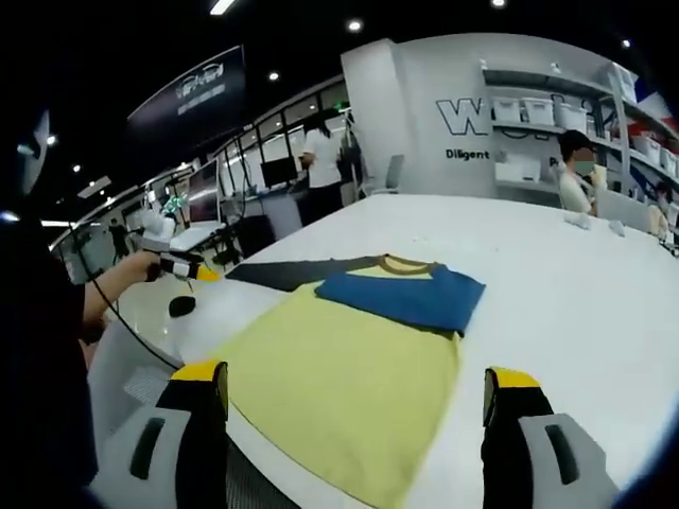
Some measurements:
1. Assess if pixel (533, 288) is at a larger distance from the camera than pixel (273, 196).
no
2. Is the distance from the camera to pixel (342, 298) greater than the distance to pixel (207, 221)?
no
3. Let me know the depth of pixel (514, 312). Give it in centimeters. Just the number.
29.2
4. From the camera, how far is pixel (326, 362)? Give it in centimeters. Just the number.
29.1
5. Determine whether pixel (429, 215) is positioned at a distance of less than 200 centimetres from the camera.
yes
